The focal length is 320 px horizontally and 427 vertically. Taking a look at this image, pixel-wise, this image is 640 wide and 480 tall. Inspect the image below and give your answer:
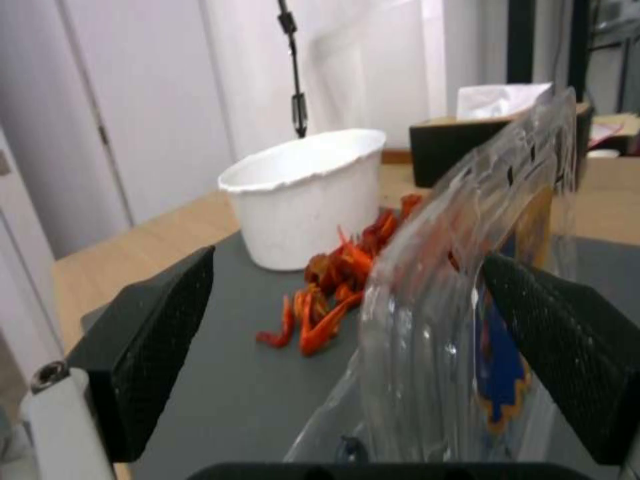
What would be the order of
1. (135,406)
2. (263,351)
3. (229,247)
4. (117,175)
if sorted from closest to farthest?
1. (135,406)
2. (263,351)
3. (229,247)
4. (117,175)

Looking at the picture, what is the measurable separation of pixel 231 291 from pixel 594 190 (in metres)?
0.474

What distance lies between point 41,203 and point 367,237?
3.446ft

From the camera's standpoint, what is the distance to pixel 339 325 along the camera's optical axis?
0.962 ft

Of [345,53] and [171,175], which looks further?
[171,175]

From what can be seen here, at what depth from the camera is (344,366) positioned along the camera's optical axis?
259mm

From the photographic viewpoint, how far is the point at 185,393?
275 millimetres

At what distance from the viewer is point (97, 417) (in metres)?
0.069

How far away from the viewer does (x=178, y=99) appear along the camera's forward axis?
1.129 meters

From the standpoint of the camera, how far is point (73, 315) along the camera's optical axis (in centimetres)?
44.5

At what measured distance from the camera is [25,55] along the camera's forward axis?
0.880 metres

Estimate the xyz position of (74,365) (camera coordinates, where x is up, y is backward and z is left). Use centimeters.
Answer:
(-2.1, -7.1, 5.5)

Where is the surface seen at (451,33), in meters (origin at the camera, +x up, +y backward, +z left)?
(0.332, -0.687, -0.279)

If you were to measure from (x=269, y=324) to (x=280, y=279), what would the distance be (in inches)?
2.92

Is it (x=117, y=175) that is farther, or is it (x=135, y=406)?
(x=117, y=175)

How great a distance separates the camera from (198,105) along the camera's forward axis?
117.8 cm

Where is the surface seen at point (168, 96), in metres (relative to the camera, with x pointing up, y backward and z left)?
(0.370, -1.105, 0.525)

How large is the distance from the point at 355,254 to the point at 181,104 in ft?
3.453

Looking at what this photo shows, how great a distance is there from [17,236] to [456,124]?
1070mm

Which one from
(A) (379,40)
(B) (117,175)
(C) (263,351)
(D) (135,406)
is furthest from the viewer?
(B) (117,175)

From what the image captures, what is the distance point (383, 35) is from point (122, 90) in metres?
0.826

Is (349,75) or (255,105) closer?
(349,75)

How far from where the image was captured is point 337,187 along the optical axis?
0.359 m
